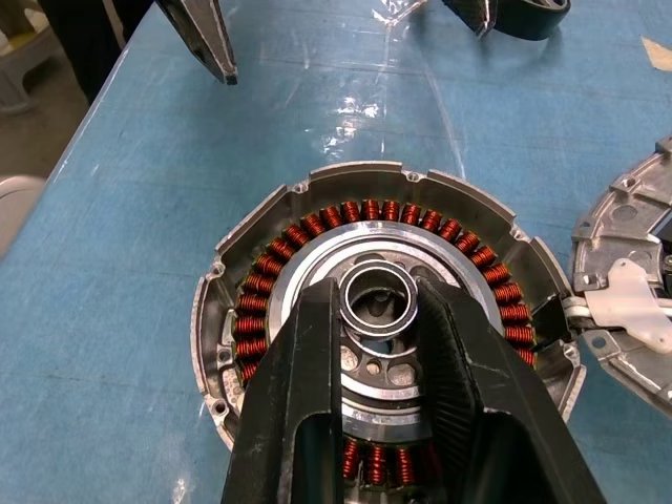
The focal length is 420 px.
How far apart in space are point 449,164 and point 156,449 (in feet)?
0.463

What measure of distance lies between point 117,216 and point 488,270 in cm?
12.5

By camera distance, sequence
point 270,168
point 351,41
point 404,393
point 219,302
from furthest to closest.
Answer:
point 351,41 → point 270,168 → point 219,302 → point 404,393

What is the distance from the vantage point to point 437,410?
0.261 feet

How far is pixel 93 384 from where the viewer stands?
11.6 cm

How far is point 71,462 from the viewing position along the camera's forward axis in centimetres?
10.6

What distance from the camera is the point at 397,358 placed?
92mm

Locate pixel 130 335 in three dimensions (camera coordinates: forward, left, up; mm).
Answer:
(124, 61, -24)

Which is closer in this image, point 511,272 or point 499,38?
point 511,272

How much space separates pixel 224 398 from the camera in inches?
3.79

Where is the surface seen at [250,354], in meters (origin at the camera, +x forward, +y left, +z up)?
(0.102, 0.021, -0.024)

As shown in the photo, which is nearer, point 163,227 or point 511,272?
point 511,272

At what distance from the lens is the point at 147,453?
0.354 ft

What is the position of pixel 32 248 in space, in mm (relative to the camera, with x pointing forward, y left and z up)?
(139, 103, 2)

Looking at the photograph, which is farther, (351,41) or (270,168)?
(351,41)

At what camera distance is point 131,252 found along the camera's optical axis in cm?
13.9

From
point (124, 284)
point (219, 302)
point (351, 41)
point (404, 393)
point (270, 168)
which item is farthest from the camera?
point (351, 41)

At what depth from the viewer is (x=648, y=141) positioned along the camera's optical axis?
18.1 cm

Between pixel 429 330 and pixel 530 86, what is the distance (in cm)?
16.4

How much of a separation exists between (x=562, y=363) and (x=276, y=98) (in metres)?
0.151

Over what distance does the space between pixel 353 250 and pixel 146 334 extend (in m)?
0.068

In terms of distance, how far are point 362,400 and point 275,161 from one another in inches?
4.17

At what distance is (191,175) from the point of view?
0.158 m
